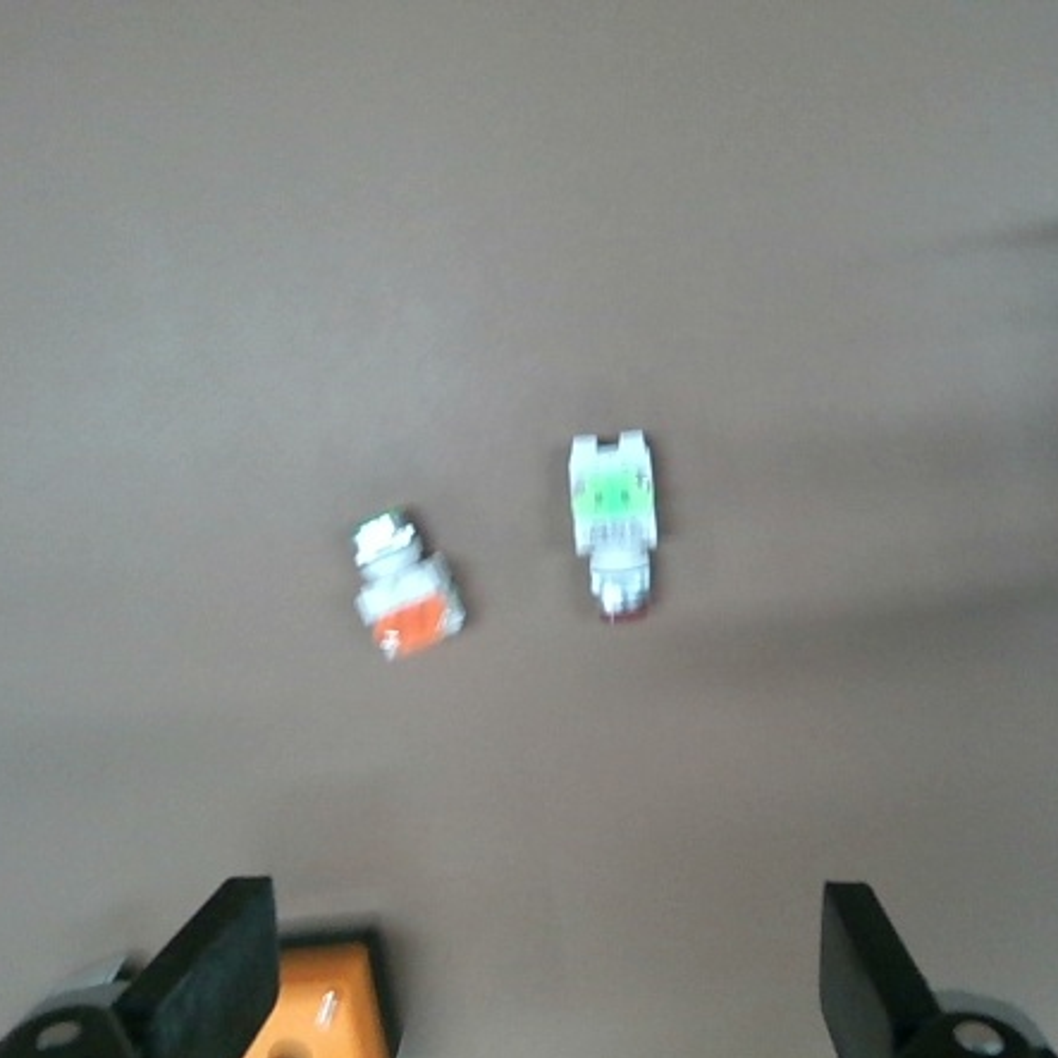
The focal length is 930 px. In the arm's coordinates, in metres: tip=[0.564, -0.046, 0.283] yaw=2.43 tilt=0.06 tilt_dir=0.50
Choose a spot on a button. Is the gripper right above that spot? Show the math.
Button: pixel (409, 598)
Spot straight below the gripper: (599, 623)
Error right in the image ≈ -0.087 m
Error up in the image ≈ 0.018 m
Image right, in the arm's axes = (cos(yaw), sin(yaw)) = (cos(2.43), sin(2.43)) = (-0.757, 0.653)
Image up, in the arm's axes = (-sin(yaw), cos(yaw)) = (-0.653, -0.757)
Move = error right * image right + error up * image up = -0.087 * (-0.757, 0.653) + 0.018 * (-0.653, -0.757) = (0.054, -0.070) m
New position = tip + move = (0.564, -0.046) + (0.054, -0.070) = (0.618, -0.116) m
Distance to move = sqrt(0.054^2 + (-0.070)^2) = 0.088 m
Lined up (within 0.02 m)? 0.088 >= 0.02, so no
